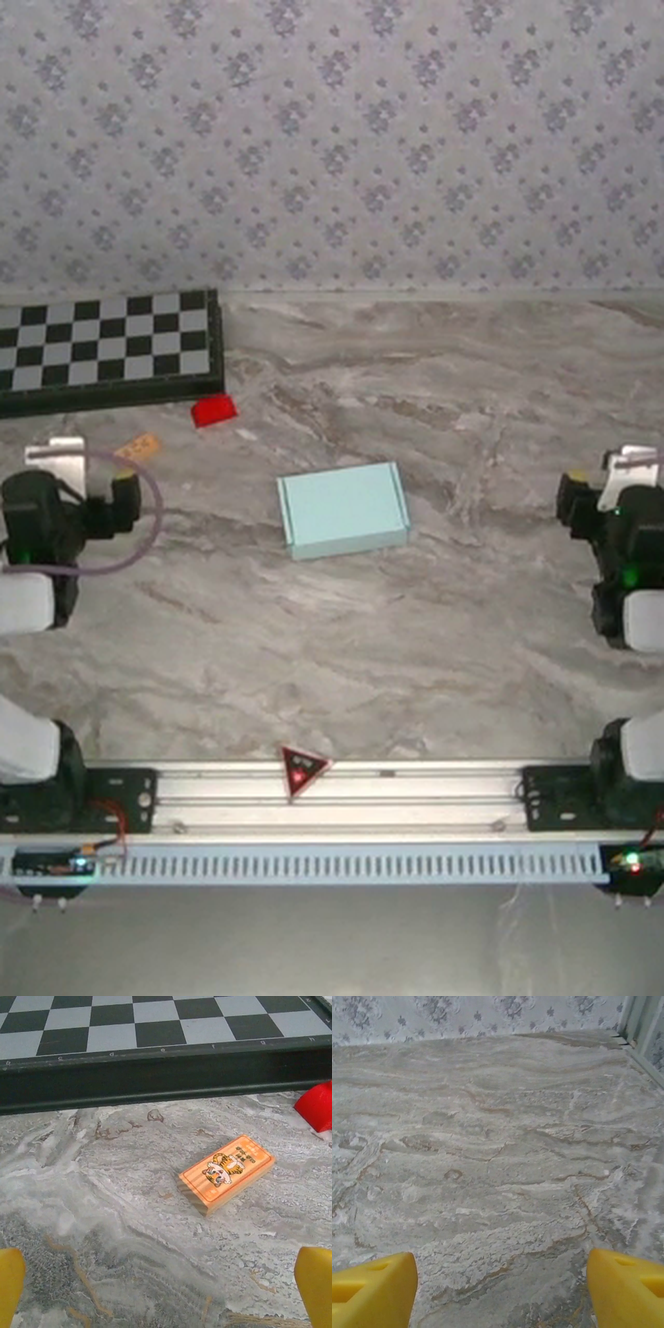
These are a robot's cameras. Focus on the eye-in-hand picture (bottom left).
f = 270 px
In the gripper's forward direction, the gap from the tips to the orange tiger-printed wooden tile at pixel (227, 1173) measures 8.5 centimetres.
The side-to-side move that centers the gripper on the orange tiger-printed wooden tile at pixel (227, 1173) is 4.4 centimetres to the right.
